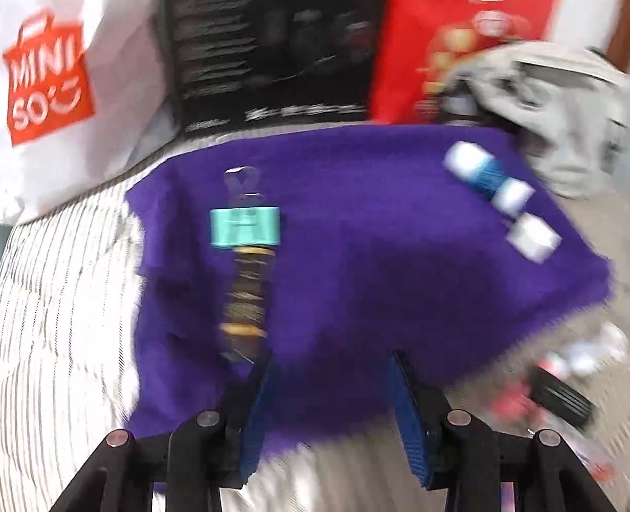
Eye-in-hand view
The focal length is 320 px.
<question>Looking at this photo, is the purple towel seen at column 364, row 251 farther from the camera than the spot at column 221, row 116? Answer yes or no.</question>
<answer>No</answer>
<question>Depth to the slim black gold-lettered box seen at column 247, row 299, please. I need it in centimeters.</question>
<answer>Roughly 18.2 cm from the viewpoint.</answer>
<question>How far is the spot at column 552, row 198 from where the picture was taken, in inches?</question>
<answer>Looks like 9.2 in.</answer>
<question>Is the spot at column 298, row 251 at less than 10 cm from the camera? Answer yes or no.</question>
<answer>No</answer>
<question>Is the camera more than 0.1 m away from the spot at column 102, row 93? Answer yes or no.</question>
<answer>Yes</answer>
